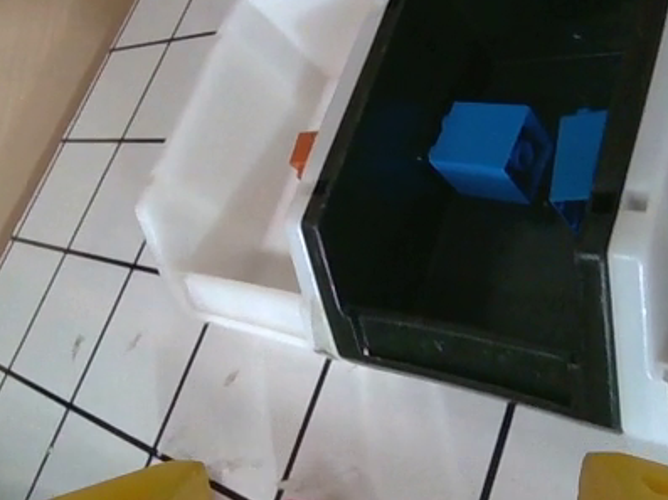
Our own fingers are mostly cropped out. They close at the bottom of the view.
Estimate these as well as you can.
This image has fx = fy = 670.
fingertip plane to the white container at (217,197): 10.6 inches
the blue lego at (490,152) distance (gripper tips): 8.1 inches
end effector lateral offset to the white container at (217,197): 3.5 inches left
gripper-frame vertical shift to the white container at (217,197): 2.6 inches down
